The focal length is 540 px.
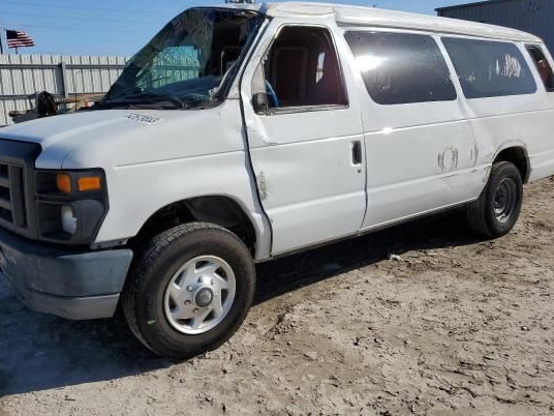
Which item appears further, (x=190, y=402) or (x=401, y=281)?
(x=401, y=281)

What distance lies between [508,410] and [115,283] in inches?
85.1

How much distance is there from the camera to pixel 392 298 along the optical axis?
4.23 m

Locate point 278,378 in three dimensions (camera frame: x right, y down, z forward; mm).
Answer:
(9, 986, 3153)

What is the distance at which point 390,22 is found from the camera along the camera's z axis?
14.3 ft

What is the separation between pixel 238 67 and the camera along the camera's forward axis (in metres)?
3.44

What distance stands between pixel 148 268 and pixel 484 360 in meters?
2.06

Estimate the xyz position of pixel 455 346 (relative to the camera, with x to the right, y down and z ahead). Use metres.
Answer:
(1.13, 0.88, 3.48)

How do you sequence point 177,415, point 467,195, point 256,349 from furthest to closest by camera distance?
point 467,195 → point 256,349 → point 177,415

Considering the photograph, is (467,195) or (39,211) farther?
(467,195)

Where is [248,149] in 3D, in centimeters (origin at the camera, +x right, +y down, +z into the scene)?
(-18, -36, 338)

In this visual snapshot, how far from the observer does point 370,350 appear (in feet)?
11.3

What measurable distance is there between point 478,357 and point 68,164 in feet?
8.58

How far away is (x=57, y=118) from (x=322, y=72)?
6.22 feet

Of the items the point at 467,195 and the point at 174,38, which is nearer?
the point at 174,38

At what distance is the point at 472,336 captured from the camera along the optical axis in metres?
3.59

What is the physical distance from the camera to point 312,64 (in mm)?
4108

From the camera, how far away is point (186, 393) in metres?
3.02

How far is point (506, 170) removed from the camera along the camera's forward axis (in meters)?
5.47

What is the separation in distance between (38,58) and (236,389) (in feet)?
58.6

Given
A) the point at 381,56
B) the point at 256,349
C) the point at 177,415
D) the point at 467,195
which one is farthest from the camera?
the point at 467,195

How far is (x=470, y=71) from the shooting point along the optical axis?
505 cm

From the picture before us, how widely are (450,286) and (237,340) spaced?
6.26 feet
